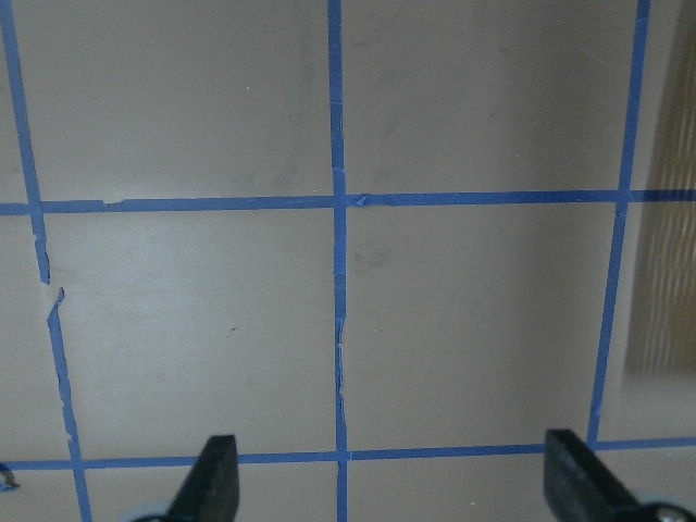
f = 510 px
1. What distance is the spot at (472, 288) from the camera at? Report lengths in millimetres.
about 435 millimetres
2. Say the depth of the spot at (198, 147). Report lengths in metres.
about 0.394 metres
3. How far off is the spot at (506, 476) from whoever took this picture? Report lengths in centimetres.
about 48.8 centimetres
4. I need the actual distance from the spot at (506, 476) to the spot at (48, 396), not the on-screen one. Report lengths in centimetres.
about 42.9 centimetres
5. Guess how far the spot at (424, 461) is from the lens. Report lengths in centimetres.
about 47.9 centimetres
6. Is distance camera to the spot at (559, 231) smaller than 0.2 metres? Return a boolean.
false
